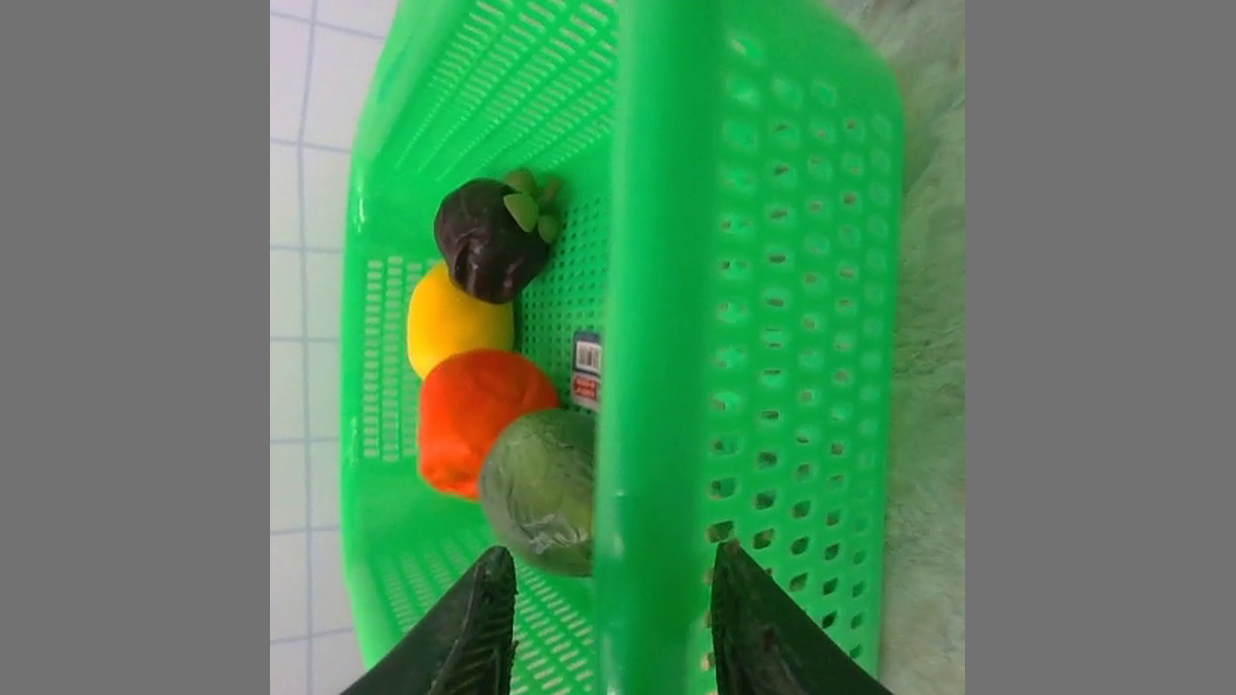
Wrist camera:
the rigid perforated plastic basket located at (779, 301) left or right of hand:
Right.
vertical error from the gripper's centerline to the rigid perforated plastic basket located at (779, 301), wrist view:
Up by 35 mm.
